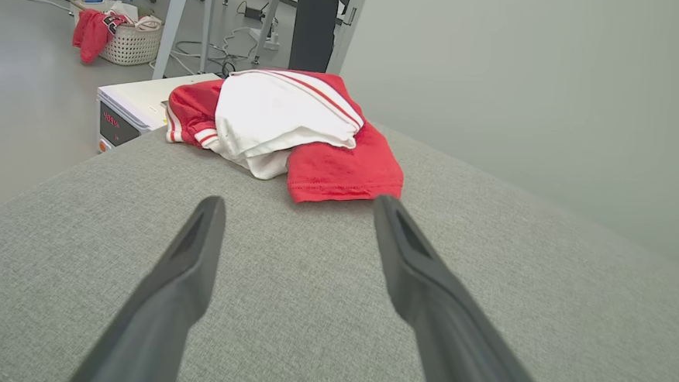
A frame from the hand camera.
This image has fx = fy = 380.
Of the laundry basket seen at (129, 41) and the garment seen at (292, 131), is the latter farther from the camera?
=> no
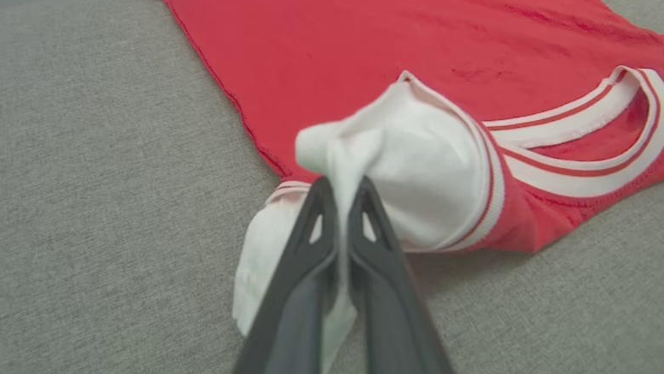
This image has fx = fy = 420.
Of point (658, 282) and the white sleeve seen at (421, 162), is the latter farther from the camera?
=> no
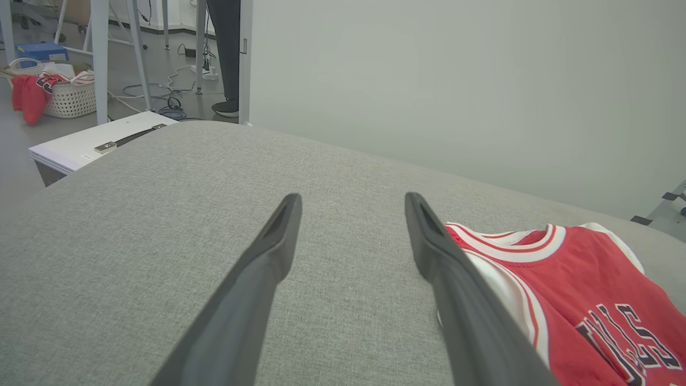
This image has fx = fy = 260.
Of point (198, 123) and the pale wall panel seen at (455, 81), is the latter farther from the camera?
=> yes
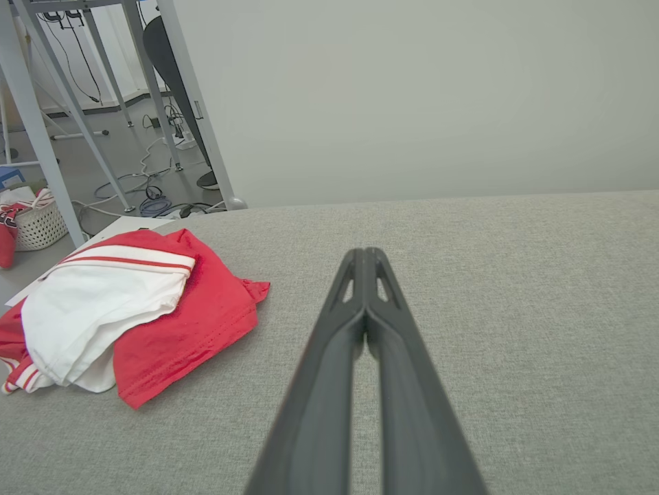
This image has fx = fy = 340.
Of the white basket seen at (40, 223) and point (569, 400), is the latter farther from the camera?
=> no
